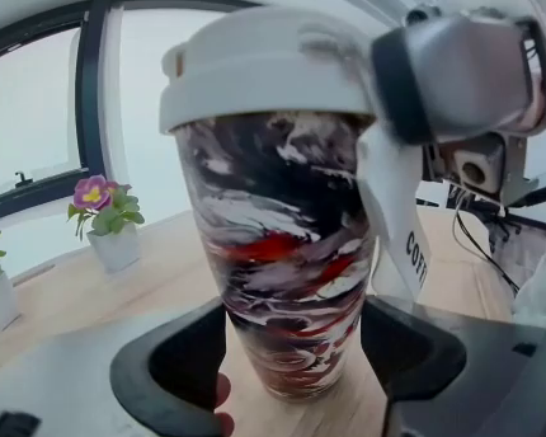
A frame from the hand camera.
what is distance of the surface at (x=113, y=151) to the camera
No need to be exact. The surface at (x=113, y=151) sits about 73 centimetres away.
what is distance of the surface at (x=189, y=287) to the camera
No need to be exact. The surface at (x=189, y=287) sits about 23 centimetres away.
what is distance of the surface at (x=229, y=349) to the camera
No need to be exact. The surface at (x=229, y=349) sits about 15 centimetres away.
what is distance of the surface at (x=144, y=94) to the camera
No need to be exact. The surface at (x=144, y=94) sits about 71 centimetres away.
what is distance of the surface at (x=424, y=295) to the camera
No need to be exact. The surface at (x=424, y=295) sits about 17 centimetres away.
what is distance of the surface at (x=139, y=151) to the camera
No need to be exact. The surface at (x=139, y=151) sits about 79 centimetres away.
